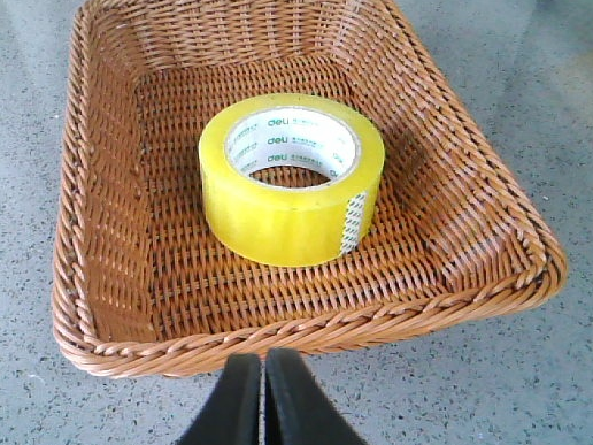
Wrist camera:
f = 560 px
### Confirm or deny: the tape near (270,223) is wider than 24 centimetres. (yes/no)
No.

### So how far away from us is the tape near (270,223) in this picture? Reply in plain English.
The tape near (270,223) sits 30.6 centimetres from the camera.

